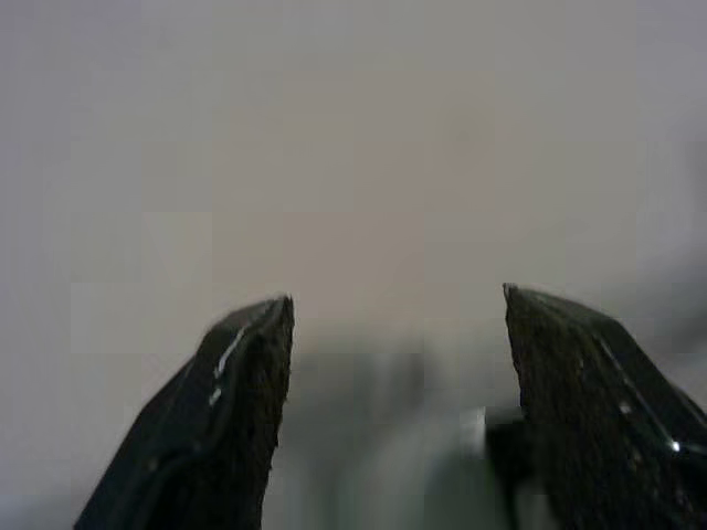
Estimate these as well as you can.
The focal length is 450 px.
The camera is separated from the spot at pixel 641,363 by 6.7 centimetres.
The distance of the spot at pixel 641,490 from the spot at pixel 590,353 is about 1.9 centimetres.
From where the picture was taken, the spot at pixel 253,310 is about 9.1 centimetres away.
